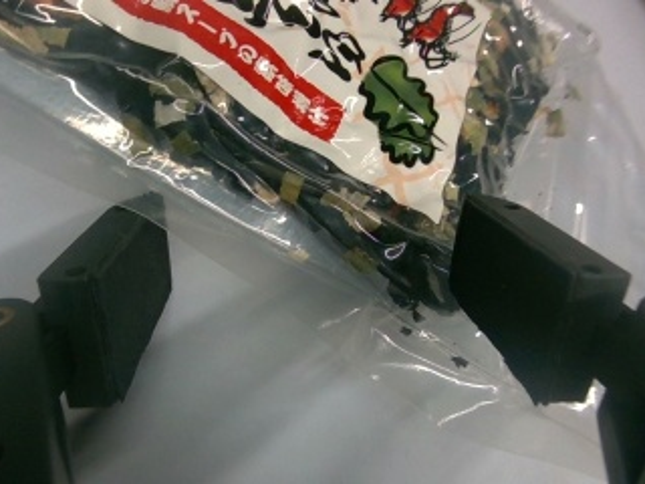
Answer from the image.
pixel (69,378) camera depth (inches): 2.6
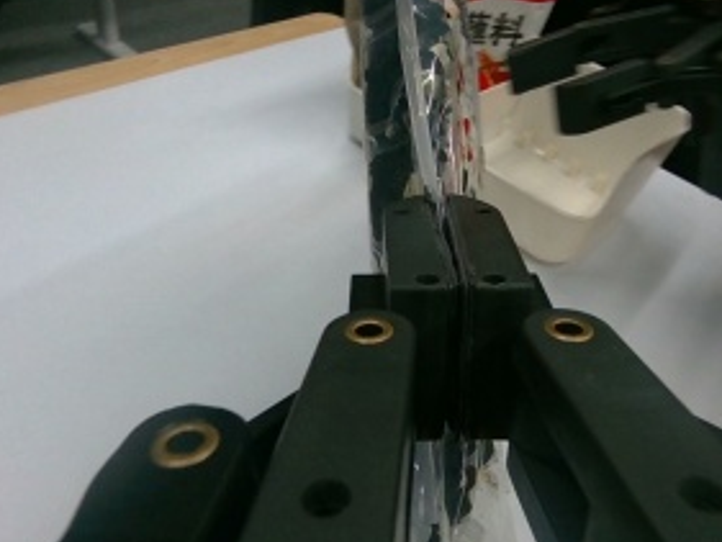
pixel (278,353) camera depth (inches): 12.1
